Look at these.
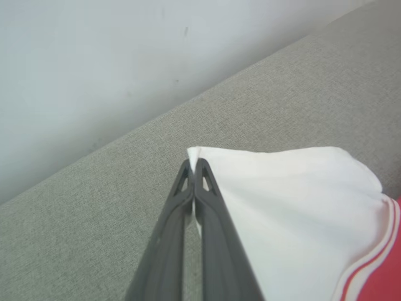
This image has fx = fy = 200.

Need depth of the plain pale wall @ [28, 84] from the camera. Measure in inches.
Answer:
9.2 inches.
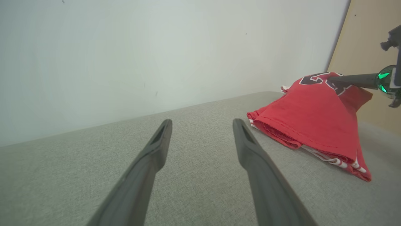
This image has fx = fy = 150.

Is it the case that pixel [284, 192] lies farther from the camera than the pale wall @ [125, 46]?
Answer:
No.
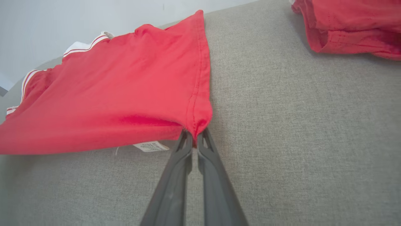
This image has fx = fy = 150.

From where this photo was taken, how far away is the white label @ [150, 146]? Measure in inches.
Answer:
6.5 inches.
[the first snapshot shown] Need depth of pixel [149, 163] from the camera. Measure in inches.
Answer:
8.4 inches.
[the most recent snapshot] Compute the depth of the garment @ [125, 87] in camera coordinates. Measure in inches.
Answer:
8.5 inches.
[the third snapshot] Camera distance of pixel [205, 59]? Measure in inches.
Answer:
8.7 inches.
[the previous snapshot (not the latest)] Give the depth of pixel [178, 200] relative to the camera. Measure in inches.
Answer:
6.5 inches.
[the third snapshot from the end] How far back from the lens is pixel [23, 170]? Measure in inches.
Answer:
12.2 inches.
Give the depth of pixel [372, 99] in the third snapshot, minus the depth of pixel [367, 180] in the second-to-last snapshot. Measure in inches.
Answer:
-2.7 inches.
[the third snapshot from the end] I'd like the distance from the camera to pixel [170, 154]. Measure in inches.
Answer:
8.6 inches.
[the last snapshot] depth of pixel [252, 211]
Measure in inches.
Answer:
4.9 inches.
